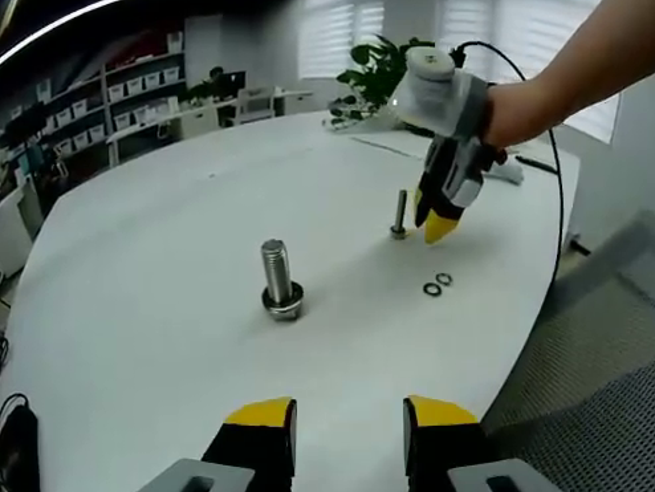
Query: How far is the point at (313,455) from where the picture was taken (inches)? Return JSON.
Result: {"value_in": 5.6}
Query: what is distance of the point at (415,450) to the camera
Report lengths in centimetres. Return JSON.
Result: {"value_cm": 6.7}
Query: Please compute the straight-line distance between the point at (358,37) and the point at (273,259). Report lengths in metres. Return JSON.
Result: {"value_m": 3.566}
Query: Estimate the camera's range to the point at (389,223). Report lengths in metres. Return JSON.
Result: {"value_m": 0.370}
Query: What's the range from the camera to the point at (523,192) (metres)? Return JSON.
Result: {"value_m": 0.507}
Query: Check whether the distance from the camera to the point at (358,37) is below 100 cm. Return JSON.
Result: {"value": false}
